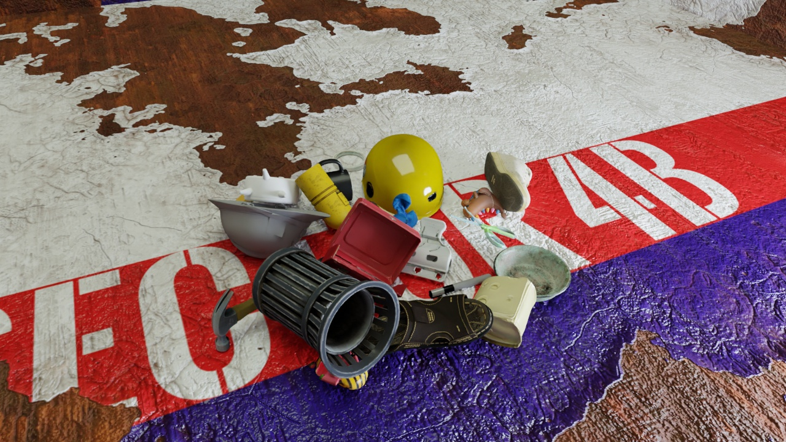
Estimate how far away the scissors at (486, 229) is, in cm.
126.0
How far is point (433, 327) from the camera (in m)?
0.966
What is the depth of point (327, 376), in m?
0.954
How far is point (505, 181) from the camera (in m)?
1.365
